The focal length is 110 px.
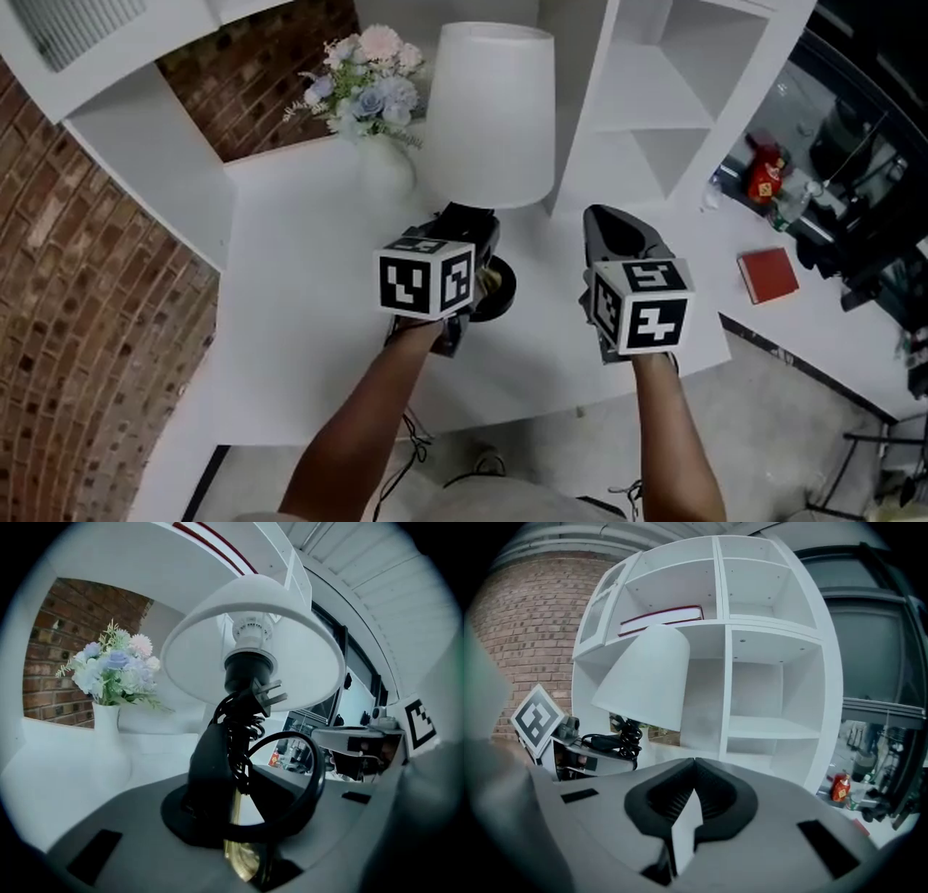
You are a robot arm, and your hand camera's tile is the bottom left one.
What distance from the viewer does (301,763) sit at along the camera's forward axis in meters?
1.27

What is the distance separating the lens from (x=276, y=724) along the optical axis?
48.2 centimetres

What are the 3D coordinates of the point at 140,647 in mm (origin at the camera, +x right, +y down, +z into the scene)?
(-194, -129, 169)

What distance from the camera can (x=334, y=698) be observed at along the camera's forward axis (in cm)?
108.4

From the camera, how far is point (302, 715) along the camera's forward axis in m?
1.04

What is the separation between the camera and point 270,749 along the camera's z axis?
0.49m

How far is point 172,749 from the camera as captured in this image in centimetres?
37.2

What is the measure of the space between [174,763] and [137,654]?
33.5 centimetres

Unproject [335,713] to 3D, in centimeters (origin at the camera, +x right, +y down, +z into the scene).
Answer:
(125.2, 5.2, 105.9)

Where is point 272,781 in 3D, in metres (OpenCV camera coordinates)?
(0.025, 0.047, 0.062)

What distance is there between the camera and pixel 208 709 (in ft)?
1.36

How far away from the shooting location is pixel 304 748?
137.2 cm

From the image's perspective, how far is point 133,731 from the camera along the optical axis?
28.0 centimetres
